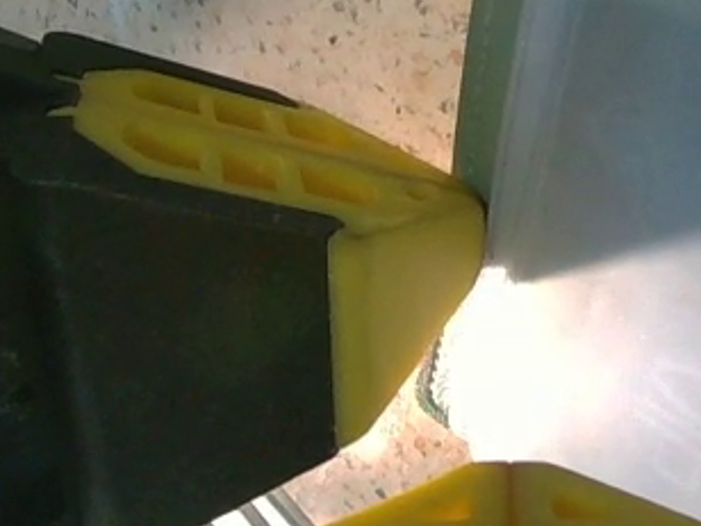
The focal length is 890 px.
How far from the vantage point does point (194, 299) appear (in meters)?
0.111

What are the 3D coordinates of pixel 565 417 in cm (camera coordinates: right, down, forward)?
(3.4, 2.4, 13.9)

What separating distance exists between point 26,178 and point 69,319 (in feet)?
0.056

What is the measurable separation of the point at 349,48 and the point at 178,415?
0.079 m

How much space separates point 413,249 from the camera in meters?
0.123

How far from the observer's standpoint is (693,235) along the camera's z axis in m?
0.109

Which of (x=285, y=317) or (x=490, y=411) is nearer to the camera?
(x=285, y=317)

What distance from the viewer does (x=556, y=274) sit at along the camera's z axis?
13.0 centimetres

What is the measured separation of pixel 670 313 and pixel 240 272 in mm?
56

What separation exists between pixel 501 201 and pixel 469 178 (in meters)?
0.010

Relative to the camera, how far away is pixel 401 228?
12.1cm

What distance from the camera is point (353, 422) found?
127 mm

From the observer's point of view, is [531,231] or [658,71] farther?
[531,231]

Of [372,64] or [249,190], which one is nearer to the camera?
[249,190]

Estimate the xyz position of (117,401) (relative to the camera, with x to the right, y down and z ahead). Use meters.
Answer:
(-0.028, 0.016, 0.116)

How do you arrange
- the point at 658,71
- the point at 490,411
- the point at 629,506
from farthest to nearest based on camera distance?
the point at 490,411 > the point at 658,71 > the point at 629,506

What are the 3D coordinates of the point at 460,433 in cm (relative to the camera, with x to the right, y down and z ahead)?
(2.1, 3.1, 16.6)

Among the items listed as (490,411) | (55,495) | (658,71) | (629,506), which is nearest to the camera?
(629,506)

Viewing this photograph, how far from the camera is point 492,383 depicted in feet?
0.493

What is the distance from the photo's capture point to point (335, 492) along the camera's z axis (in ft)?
0.747

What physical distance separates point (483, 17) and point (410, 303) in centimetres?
4.6

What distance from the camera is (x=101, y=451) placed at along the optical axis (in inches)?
4.68
